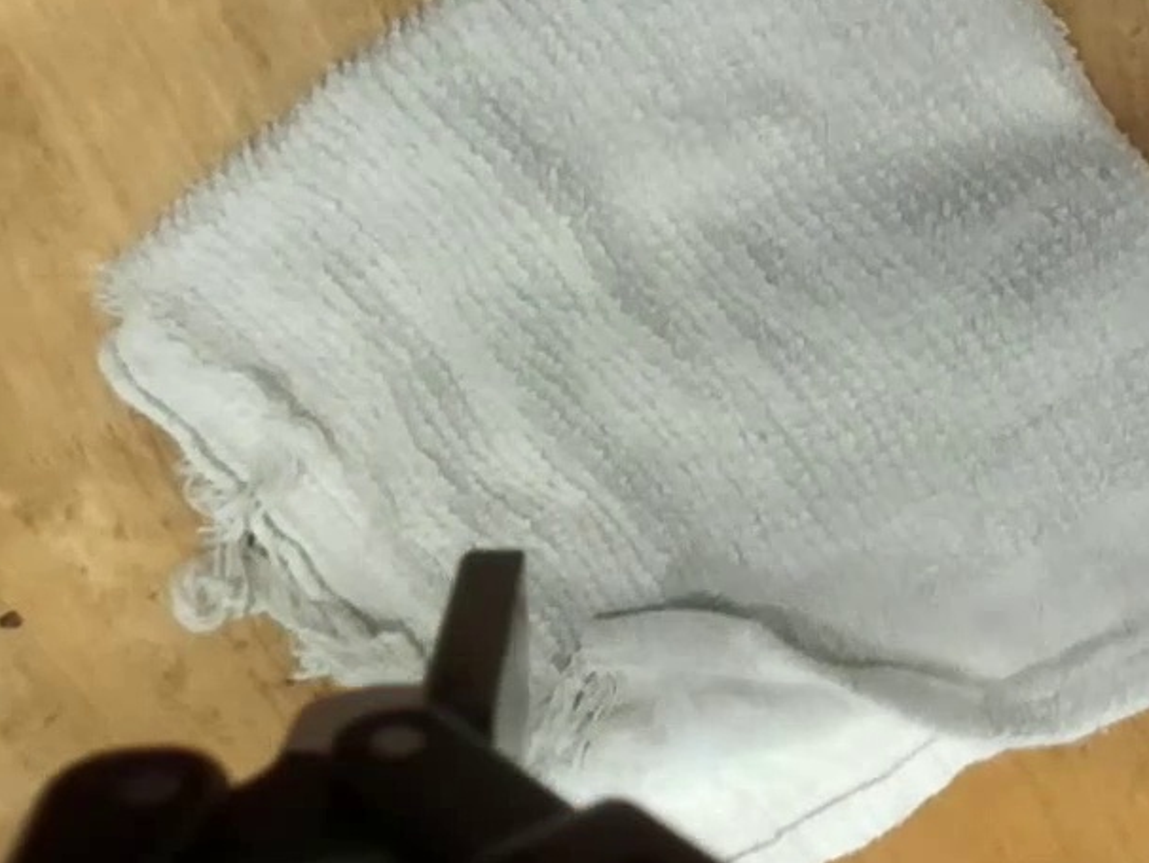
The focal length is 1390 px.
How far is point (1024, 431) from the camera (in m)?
0.302
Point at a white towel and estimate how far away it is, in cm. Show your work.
Pixel: (689, 291)
Edge pixels: (301, 657), (1122, 140)
Apparent span = sqrt((1122 - 301)^2 + (657 - 140)^2) = 970 px
Actual span: about 21.4 cm
Distance = focal length * actual span / apparent span = 1390 * 21.4 / 970 = 30.7 cm
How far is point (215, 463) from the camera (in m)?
0.320
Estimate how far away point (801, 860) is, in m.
0.347
